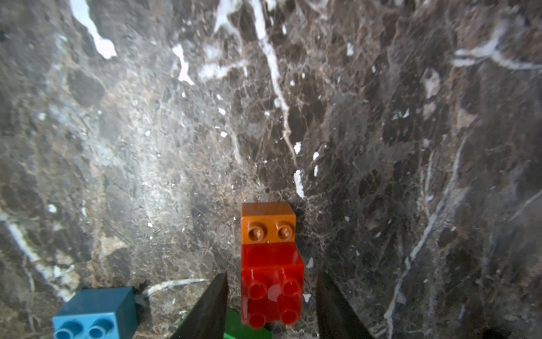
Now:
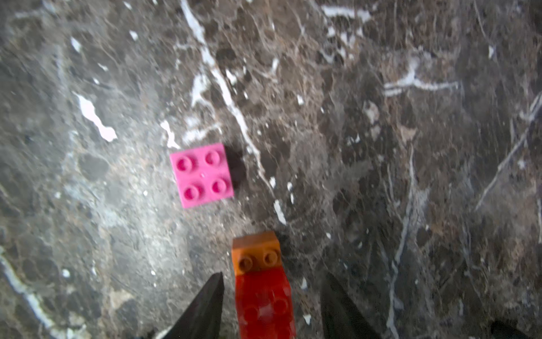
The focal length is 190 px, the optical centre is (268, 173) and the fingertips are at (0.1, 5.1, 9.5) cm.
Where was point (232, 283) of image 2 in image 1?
[234, 250]
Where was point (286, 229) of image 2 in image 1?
[302, 203]
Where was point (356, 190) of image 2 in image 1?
[389, 174]
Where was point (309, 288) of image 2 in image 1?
[315, 269]
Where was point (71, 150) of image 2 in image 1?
[58, 61]
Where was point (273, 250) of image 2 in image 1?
[289, 224]
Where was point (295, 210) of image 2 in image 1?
[317, 185]
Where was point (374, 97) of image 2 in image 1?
[439, 65]
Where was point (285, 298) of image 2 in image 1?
[297, 280]
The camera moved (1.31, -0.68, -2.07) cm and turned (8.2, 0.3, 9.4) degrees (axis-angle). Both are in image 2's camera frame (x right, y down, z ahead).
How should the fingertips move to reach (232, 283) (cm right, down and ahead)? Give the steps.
In image 1: (234, 250)
Lens distortion: small
With the camera's turn undone = (234, 250) rotated by (-8.2, -0.3, -9.4) degrees = (247, 289)
Disparity in x = 247 - 232 = 15 px
Pixels from centre = 247 - 268 = -21 px
Depth = (focal length * move right - pixels from centre * move ahead) / disparity = (190 * 1.31 - (-21) * (-2.07)) / 15 = (248.9 - 43.47) / 15 = 205.43 / 15 = 13.7 cm
Right of the camera: about -2.6 cm
Down from the camera: about 7.4 cm
From the fingertips = (right, down, depth) - fingertips = (-2.6, 7.4, 13.7) - (0.1, 5.1, 9.5) = (-2.7, 2.3, 4.2) cm
Between the fingers? no
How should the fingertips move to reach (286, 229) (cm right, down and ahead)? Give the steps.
In image 1: (302, 203)
Lens distortion: small
With the camera's turn undone = (302, 203) rotated by (-8.2, -0.3, -9.4) degrees = (309, 225)
Disparity in x = 309 - 286 = 23 px
Pixels from centre = 309 - 268 = 41 px
Depth = (focal length * move right - pixels from centre * move ahead) / disparity = (190 * 1.31 - 41 * (-2.07)) / 23 = (248.9 - (-84.87)) / 23 = 333.77 / 23 = 14.5 cm
Right of the camera: about 1.4 cm
Down from the camera: about 3.9 cm
From the fingertips = (right, down, depth) - fingertips = (1.4, 3.9, 14.5) - (0.1, 5.1, 9.5) = (1.3, -1.2, 5.0) cm
Between the fingers? no
